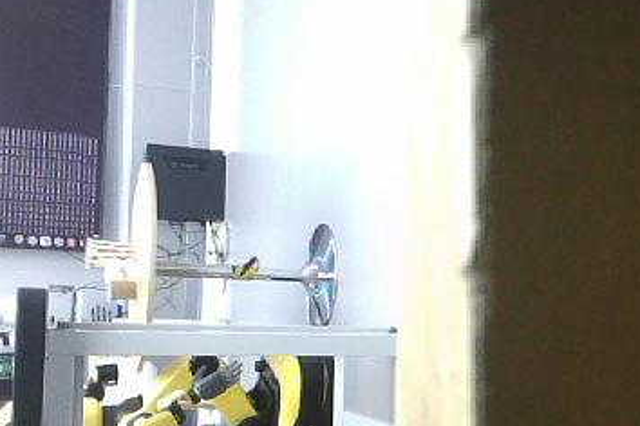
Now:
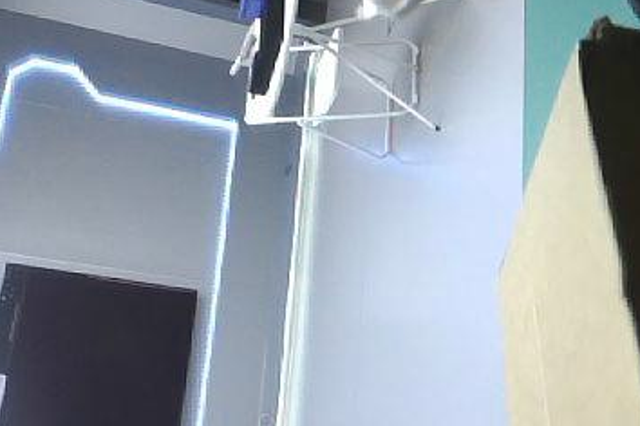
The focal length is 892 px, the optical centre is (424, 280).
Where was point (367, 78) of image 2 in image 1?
out of view
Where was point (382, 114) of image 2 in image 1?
out of view
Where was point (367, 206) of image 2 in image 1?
out of view
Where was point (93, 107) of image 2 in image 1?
out of view
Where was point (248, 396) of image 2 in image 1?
[180, 35]
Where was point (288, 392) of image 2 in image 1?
[223, 33]
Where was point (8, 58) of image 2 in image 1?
out of view
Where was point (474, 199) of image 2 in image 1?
out of view
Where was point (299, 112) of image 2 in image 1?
out of view
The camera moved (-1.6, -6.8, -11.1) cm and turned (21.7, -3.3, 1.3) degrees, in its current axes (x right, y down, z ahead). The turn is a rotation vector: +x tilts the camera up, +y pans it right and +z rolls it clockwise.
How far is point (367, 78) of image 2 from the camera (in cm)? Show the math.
Same point in image 1: out of view, so can't triangulate
Depth by eye ~ 386.2 cm
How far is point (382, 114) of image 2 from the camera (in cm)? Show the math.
Same point in image 1: out of view, so can't triangulate
Depth by eye ~ 400.3 cm
